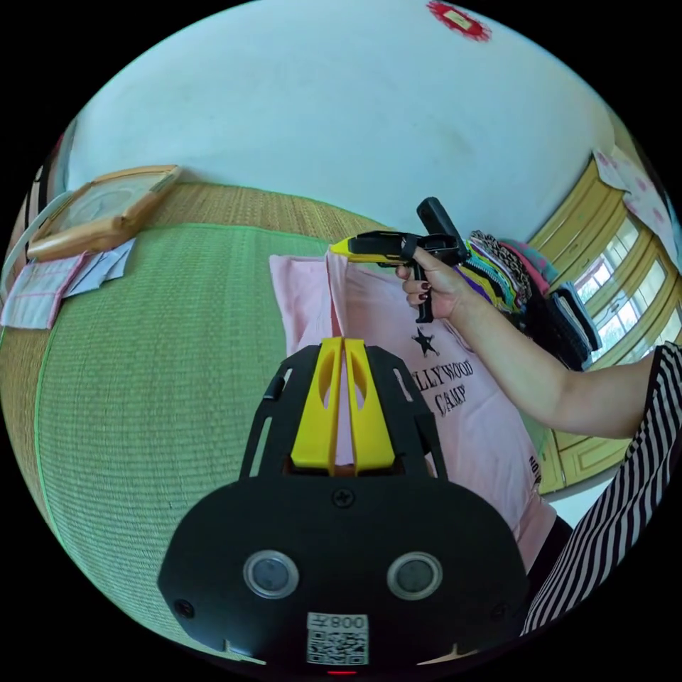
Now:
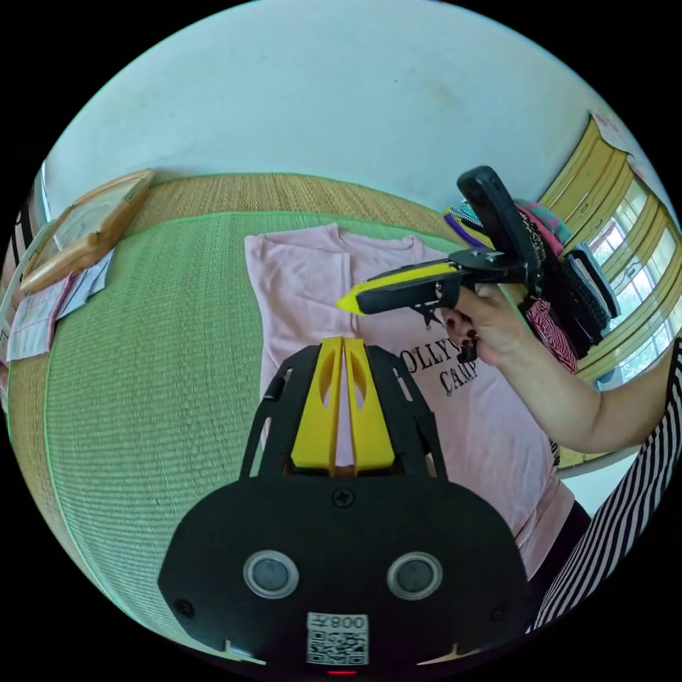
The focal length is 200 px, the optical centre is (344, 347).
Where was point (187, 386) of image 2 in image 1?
[212, 390]
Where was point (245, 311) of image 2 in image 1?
[271, 325]
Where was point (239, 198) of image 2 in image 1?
[262, 215]
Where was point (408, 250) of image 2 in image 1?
hidden
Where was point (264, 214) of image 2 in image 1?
[286, 236]
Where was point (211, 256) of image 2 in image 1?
[237, 267]
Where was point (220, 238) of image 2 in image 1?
[245, 251]
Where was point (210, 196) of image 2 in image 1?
[233, 207]
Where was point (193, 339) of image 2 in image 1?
[220, 345]
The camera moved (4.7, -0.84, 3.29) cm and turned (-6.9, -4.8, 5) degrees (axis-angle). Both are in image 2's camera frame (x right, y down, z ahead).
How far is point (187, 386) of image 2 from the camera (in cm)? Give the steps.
In image 1: (212, 390)
Lens distortion: too large to triangulate
Estimated depth ≈ 18.4 cm
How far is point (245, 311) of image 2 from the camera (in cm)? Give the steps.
In image 1: (271, 325)
Lens distortion: too large to triangulate
Estimated depth ≈ 25.0 cm
